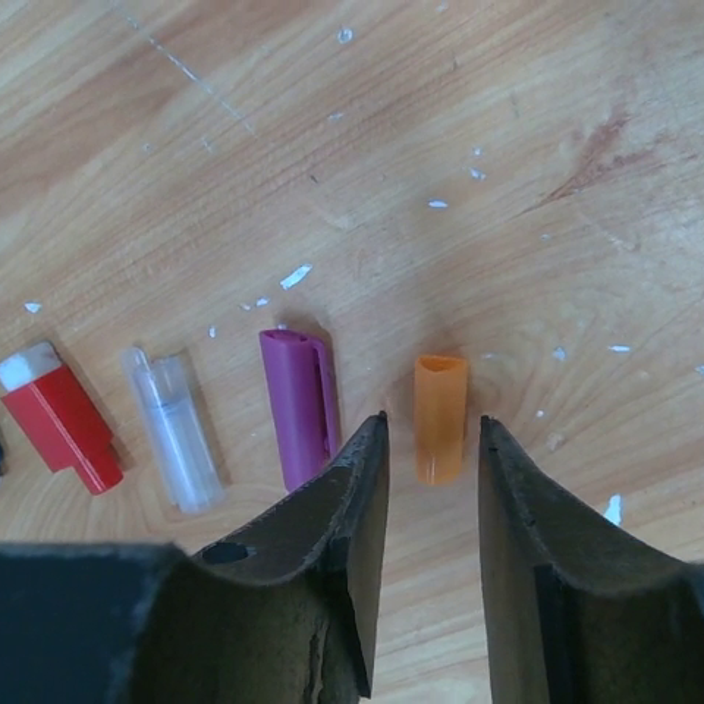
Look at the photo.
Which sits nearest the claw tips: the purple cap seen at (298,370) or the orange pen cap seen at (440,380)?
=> the orange pen cap
